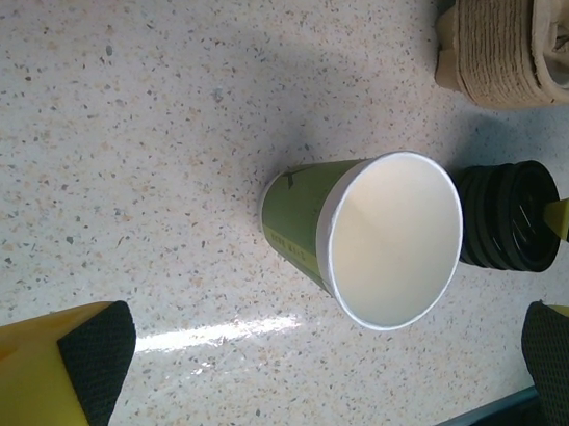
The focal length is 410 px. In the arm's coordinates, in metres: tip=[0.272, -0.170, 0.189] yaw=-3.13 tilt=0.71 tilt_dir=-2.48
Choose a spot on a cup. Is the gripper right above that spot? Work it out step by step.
Cup: pixel (371, 228)
Going straight down, the gripper lands at: (160, 217)
Offset right in the image ≈ 0.113 m
Offset up in the image ≈ -0.009 m
Image right, in the arm's axes = (cos(yaw), sin(yaw)) = (cos(-3.13), sin(-3.13)) = (-1.000, -0.012)
Image up, in the arm's axes = (-sin(yaw), cos(yaw)) = (0.012, -1.000)
Move = offset right × image right + offset up × image up = 0.113 × (-1.000, -0.012) + (-0.009) × (0.012, -1.000) = (-0.113, 0.008) m
Goal = tip + move = (0.272, -0.170) + (-0.113, 0.008) = (0.159, -0.162) m
Distance to move = √((-0.113)² + 0.008²) = 0.113 m
Lined up (within 0.02 m)? 0.113 ≥ 0.02, so no
